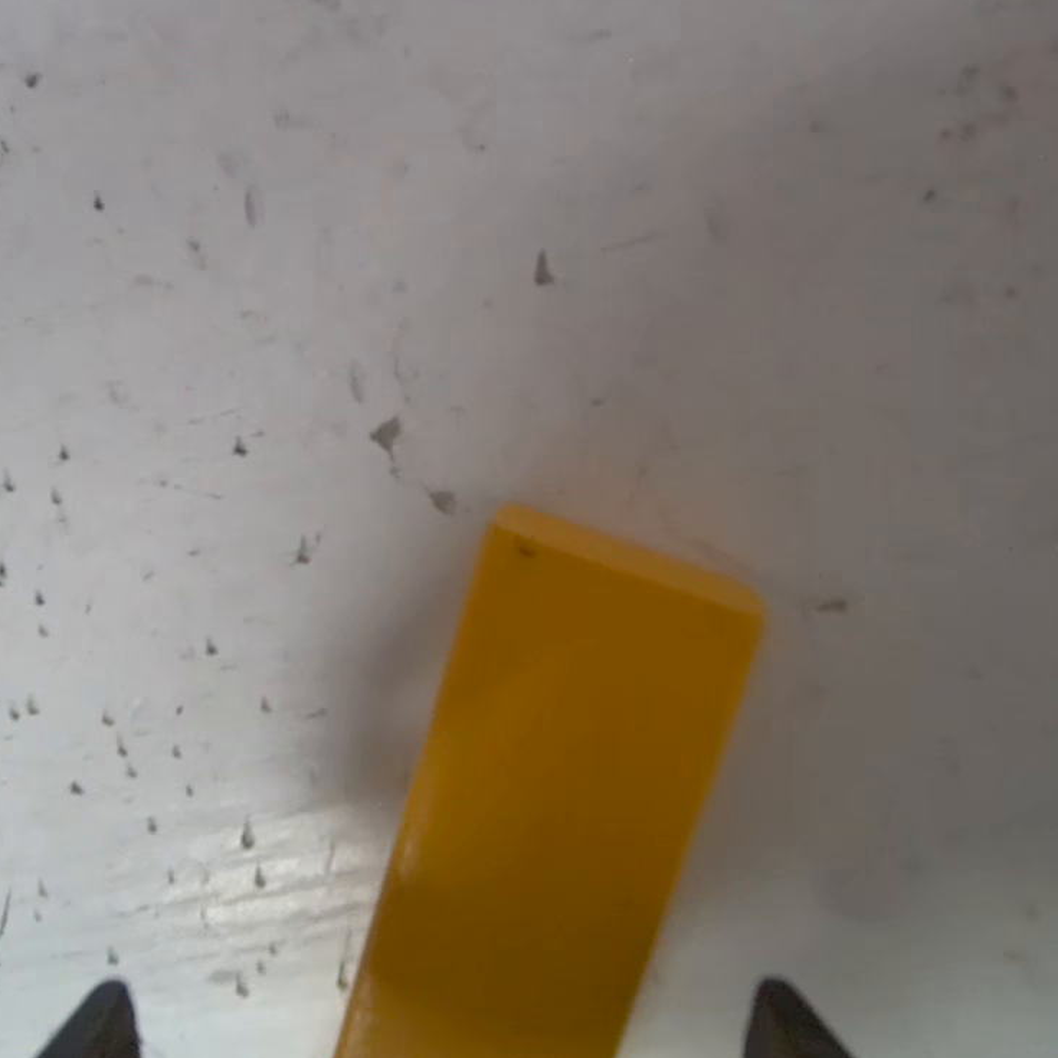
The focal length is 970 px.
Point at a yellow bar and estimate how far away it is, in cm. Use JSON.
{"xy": [609, 642], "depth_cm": 9.7}
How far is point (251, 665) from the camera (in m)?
0.122
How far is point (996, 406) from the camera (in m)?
0.101
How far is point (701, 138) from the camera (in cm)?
10.4
